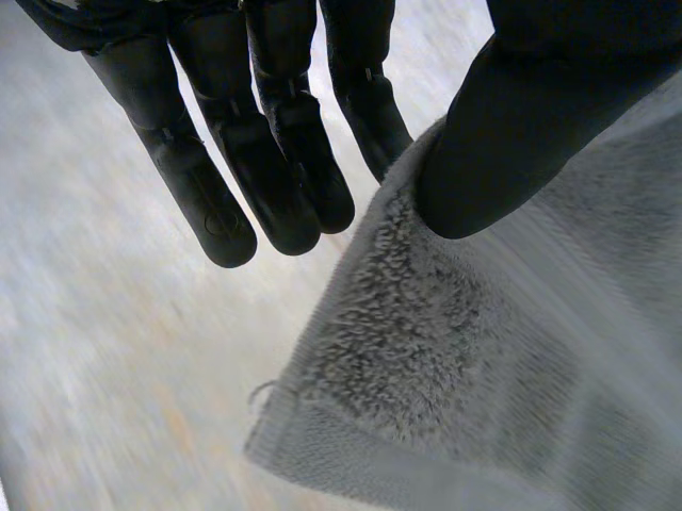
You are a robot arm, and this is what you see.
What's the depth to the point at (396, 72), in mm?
833 mm
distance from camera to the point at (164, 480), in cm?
54.4 cm
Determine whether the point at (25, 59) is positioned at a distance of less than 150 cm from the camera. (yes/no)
yes
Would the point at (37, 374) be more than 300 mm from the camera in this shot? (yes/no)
yes
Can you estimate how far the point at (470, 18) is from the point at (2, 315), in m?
1.011 m
